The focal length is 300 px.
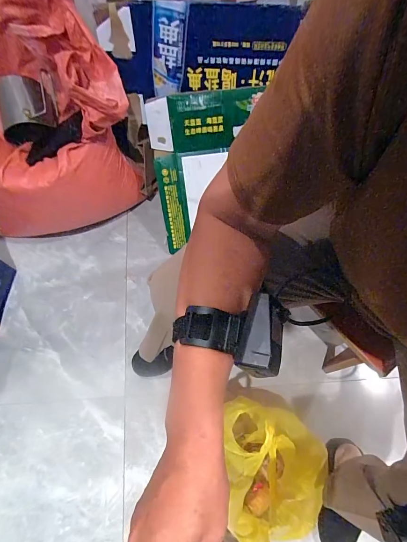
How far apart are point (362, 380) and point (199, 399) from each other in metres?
0.67

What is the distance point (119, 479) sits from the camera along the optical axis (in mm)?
668

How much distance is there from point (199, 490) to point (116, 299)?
0.69 metres

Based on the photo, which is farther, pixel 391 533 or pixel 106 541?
pixel 106 541

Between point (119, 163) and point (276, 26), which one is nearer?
point (276, 26)

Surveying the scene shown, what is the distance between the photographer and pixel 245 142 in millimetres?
252

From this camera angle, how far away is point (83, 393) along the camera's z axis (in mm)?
750

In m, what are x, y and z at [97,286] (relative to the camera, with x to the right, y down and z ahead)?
(-0.299, 0.053, 0.860)

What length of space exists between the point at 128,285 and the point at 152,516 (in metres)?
0.70

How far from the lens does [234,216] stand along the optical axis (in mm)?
282

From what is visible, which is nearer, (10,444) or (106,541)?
(106,541)

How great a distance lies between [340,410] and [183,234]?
0.62m

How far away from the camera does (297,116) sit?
0.21 m

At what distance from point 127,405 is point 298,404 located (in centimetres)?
43.4

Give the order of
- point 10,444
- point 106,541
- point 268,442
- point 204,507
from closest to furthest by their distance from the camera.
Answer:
point 204,507
point 268,442
point 106,541
point 10,444

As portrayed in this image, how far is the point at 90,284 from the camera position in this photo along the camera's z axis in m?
0.86

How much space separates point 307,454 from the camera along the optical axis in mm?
549

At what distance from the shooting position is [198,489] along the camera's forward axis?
20.2 centimetres

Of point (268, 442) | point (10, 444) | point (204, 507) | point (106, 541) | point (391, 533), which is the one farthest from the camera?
point (10, 444)

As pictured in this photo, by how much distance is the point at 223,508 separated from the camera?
0.21 meters

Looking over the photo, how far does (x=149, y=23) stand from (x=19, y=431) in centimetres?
97.5

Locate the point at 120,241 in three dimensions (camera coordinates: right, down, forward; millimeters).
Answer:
(-245, -76, 919)

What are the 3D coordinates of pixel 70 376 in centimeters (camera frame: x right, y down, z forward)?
(-34.7, 28.2, 76.5)
